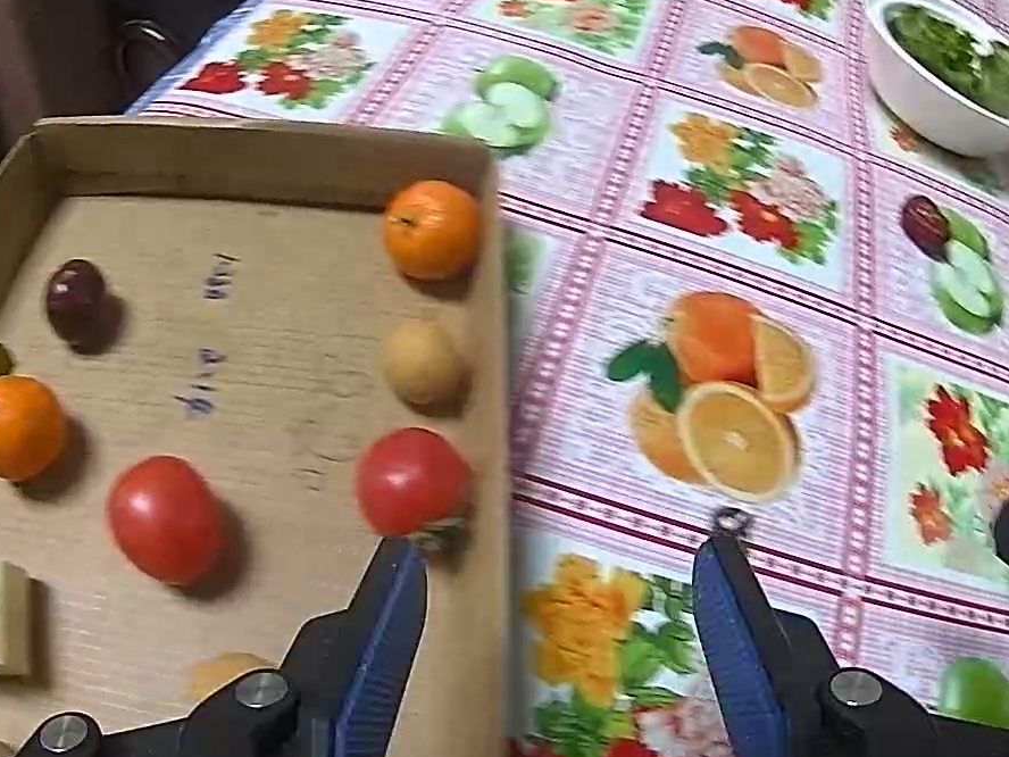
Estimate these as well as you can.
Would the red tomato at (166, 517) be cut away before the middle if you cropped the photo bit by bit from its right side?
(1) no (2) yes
(1)
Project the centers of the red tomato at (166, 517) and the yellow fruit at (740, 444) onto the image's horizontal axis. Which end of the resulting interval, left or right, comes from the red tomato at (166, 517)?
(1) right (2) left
(2)
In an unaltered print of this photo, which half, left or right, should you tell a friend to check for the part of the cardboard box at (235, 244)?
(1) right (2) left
(2)
